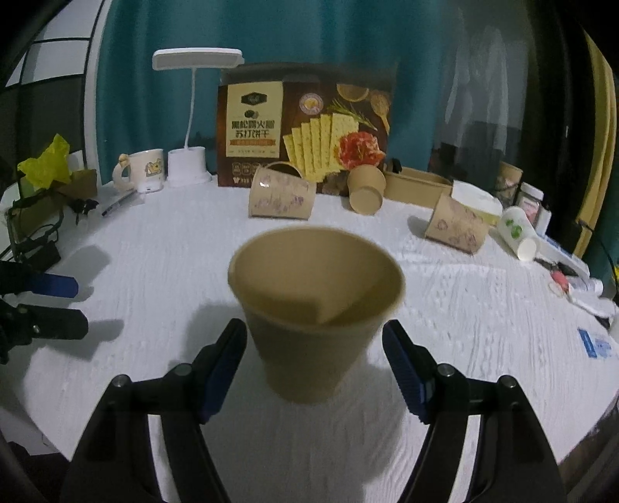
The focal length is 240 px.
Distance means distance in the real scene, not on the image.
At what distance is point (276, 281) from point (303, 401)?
7.1 centimetres

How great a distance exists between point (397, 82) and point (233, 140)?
1.220 feet

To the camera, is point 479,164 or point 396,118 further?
point 479,164

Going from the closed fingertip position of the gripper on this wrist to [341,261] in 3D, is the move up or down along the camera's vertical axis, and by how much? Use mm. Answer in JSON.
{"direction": "up", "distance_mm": 35}

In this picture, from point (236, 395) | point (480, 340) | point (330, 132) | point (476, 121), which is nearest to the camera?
point (236, 395)

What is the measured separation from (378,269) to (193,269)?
0.613 ft

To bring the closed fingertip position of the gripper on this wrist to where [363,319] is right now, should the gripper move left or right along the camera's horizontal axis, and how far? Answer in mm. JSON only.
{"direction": "right", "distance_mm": 26}

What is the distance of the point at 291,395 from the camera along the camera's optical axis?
117 mm

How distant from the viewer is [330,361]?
0.280 ft

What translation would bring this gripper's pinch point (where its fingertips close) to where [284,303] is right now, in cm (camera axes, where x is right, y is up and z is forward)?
(-1.8, 1.1, 0.6)

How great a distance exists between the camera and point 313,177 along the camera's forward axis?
1.412ft

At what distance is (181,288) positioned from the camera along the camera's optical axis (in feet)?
0.63

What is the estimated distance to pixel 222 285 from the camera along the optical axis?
0.20 metres

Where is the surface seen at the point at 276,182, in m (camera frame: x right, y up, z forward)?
(-0.048, 0.099, 0.298)

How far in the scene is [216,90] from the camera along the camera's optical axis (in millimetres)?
438

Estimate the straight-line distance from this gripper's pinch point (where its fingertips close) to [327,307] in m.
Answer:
0.02

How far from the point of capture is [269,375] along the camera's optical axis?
0.384 feet

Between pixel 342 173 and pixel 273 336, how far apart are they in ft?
1.30

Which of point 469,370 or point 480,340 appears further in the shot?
point 480,340

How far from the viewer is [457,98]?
79.8 cm

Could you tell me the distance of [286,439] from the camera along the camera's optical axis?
3.98 inches

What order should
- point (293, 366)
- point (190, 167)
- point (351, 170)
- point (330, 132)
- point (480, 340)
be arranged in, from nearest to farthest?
1. point (293, 366)
2. point (480, 340)
3. point (330, 132)
4. point (351, 170)
5. point (190, 167)

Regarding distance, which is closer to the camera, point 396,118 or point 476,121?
point 396,118

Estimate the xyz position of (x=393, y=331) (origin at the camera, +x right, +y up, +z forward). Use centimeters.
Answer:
(3.6, -3.3, 9.9)

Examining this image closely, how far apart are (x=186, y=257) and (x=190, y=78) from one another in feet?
1.69

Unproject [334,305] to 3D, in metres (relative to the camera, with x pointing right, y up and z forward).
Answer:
(0.013, -0.029, 0.143)

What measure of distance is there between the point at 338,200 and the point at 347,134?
0.411ft
